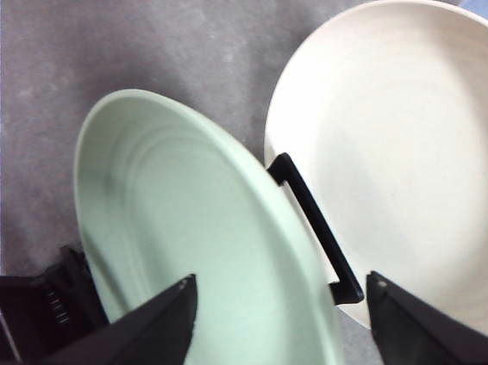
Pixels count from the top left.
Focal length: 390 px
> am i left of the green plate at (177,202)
No
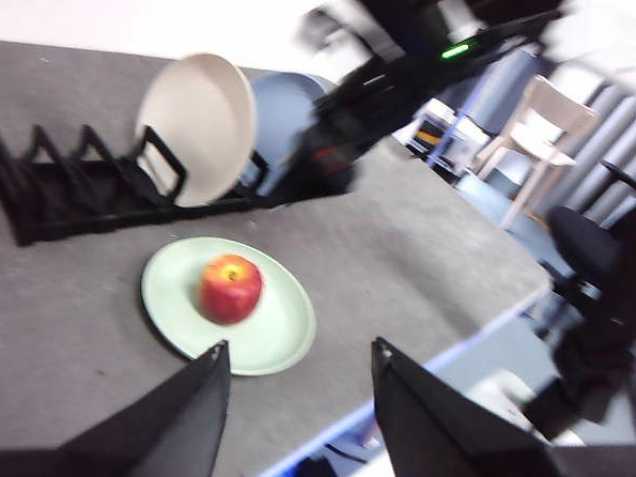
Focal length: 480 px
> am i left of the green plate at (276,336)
No
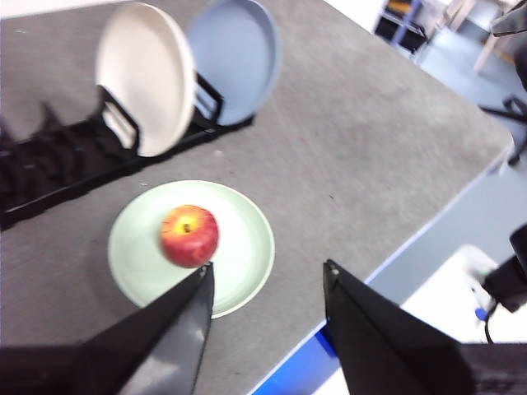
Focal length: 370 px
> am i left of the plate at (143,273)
No
